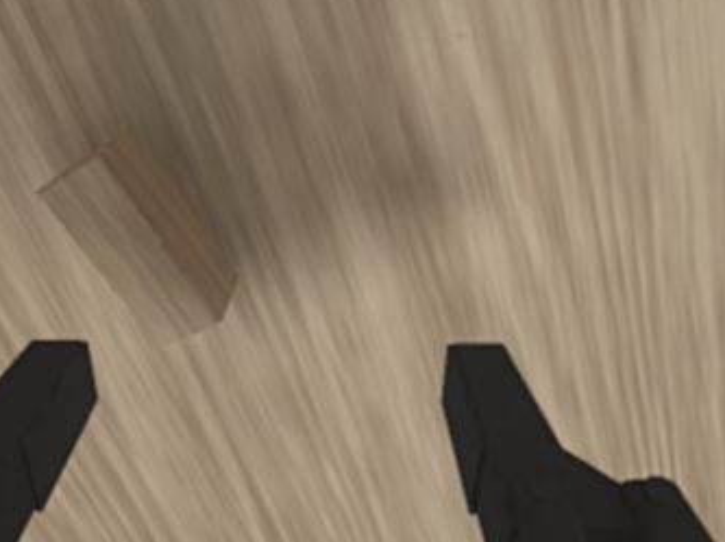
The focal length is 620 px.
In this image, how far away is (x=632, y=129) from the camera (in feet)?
0.572

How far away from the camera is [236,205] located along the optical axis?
18.7 cm

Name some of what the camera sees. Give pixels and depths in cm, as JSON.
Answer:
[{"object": "block", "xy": [144, 238], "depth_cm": 16.1}]

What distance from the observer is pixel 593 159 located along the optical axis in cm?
17.9

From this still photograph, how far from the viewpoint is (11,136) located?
0.177 meters

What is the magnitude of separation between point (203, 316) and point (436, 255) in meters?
0.073

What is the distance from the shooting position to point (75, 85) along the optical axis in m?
0.170

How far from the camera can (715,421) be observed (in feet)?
0.731

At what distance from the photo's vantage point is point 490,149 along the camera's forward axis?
0.178 m

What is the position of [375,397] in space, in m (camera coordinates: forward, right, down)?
(0.221, 0.004, 0.044)

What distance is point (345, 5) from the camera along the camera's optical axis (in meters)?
0.159

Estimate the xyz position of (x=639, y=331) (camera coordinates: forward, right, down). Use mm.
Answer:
(206, 88, 19)
